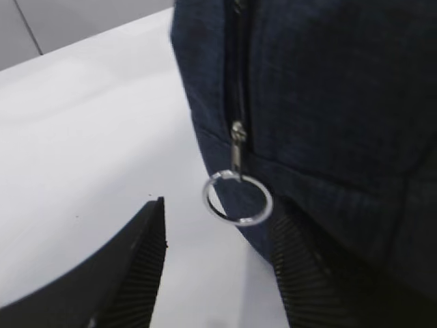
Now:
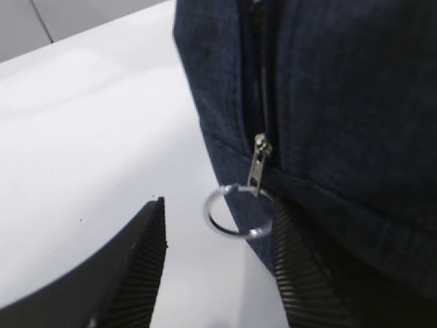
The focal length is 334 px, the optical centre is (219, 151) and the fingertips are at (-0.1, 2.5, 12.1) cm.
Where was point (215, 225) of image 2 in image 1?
[214, 210]
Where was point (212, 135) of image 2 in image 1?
[200, 125]
